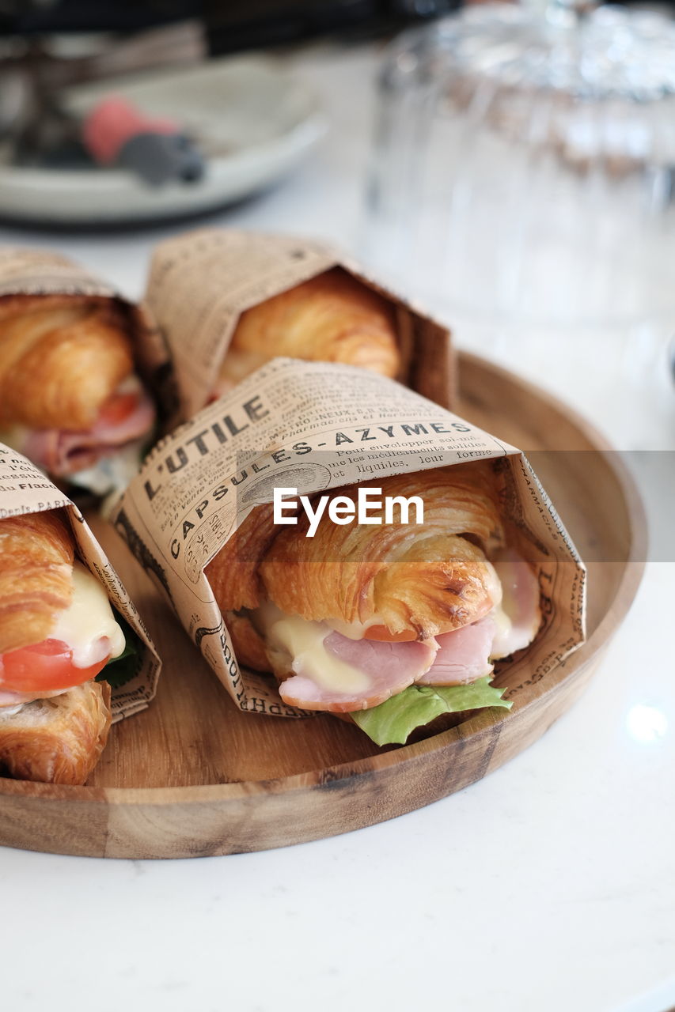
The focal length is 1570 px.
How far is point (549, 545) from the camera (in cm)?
48.6
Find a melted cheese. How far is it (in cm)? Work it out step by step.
Location: (310, 651)
Edge pixels: (259, 608), (365, 691)
Apparent size = √((365 − 259)² + (691 − 608)²) = 135 px
Physical size ≈ 4.1 cm
Depth = focal length × physical size ÷ apparent size = 1570 × 4.1 ÷ 135 = 47.7 cm
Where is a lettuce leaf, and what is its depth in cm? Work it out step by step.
Location: (424, 708)
Edge pixels: (359, 726), (502, 689)
Apparent size = √((502 − 359)² + (726 − 689)²) = 148 px
Physical size ≈ 4.3 cm
Depth = focal length × physical size ÷ apparent size = 1570 × 4.3 ÷ 148 = 45.6 cm
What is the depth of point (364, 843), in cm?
44.8
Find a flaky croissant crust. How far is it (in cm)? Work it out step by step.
Location: (373, 560)
Edge pixels: (211, 582), (501, 541)
Apparent size = √((501 − 211)² + (582 − 541)²) = 293 px
Physical size ≈ 8.9 cm
Depth = focal length × physical size ÷ apparent size = 1570 × 8.9 ÷ 293 = 47.7 cm
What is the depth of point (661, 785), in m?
0.47
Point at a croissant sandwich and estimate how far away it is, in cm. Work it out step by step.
Location: (382, 603)
Edge pixels: (227, 618), (537, 588)
Apparent size = √((537 − 227)² + (618 − 588)²) = 311 px
Physical size ≈ 9.4 cm
Depth = focal length × physical size ÷ apparent size = 1570 × 9.4 ÷ 311 = 47.5 cm
